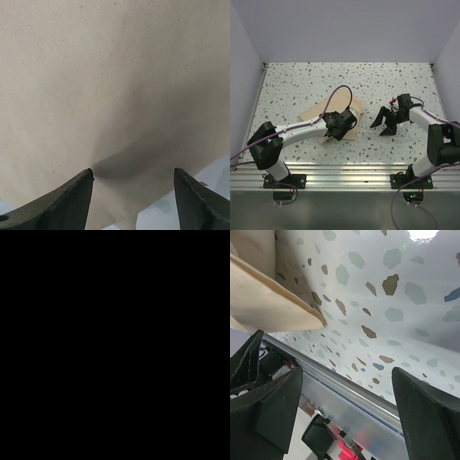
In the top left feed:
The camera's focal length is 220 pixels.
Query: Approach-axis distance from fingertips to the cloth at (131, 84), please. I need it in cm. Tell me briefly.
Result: About 3.1 centimetres along the axis.
